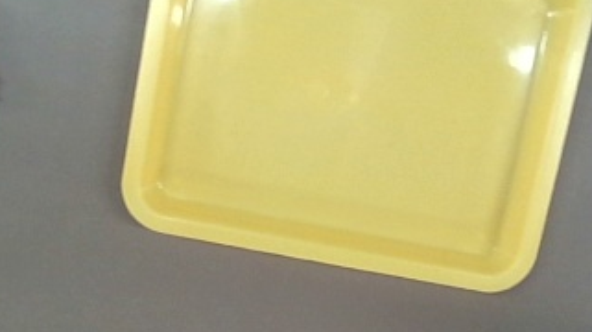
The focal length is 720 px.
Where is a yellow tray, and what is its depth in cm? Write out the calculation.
Position in the image: (355, 87)
Opposite edges: (142, 50), (564, 132)
Size in pixels = sqrt((564 - 142)**2 + (132 - 50)**2) = 430 px
Real size ~ 33.3 cm
Depth = focal length * real size / size in pixels = 720 * 33.3 / 430 = 55.8 cm
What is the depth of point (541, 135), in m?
0.566
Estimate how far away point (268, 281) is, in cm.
59.6
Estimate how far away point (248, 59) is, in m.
0.570
